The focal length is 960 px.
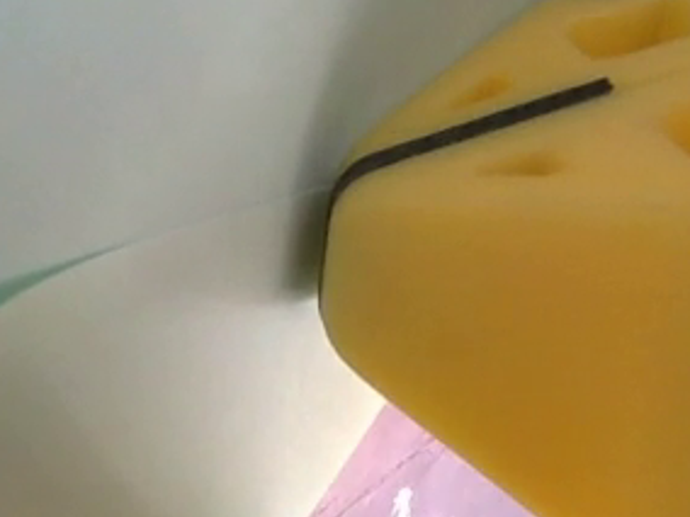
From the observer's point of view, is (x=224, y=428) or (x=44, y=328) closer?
(x=44, y=328)

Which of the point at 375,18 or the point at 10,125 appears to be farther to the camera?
the point at 375,18

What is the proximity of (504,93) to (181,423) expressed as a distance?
0.037m

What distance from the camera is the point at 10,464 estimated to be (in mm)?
59

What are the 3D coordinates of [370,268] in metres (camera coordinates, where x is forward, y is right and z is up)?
(0.073, 0.002, -0.001)

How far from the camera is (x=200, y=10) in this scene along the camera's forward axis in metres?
0.057

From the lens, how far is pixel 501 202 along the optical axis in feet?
0.213

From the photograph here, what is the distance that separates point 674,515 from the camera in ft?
0.216

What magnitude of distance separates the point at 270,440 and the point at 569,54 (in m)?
0.042

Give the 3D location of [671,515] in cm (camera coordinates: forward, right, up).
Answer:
(6.6, 2.2, -1.8)

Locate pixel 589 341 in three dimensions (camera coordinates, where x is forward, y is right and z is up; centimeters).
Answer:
(6.4, 1.6, -0.6)

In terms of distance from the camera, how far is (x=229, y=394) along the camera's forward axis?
0.078m

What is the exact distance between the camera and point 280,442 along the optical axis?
3.51 inches

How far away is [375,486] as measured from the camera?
0.379ft

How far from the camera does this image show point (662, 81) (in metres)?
0.072

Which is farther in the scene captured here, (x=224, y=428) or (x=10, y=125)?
(x=224, y=428)

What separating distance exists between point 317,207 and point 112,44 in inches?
1.07

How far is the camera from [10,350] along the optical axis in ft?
0.181

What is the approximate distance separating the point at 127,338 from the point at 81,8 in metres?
0.023
